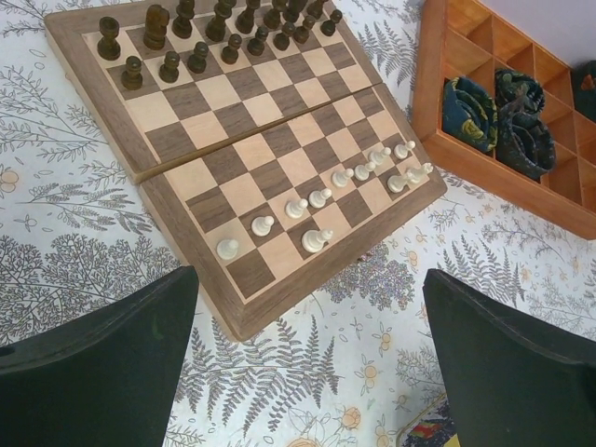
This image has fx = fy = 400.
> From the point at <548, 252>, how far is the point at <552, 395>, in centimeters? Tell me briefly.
The 3D distance between the point at <548, 252> and the point at <552, 395> comes to 55.2 cm.
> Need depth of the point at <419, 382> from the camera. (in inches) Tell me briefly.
From the viewpoint of this photo, the point at <419, 382> is 15.2 in away.
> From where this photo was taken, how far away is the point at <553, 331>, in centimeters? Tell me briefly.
In camera coordinates, the point at <553, 331> has a depth of 8.5 cm.
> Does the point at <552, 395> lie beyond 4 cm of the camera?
Yes.
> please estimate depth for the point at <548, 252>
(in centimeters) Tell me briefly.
Relative to the camera, the point at <548, 252> sits at a depth of 53.0 cm.
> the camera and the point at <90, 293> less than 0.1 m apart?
No.
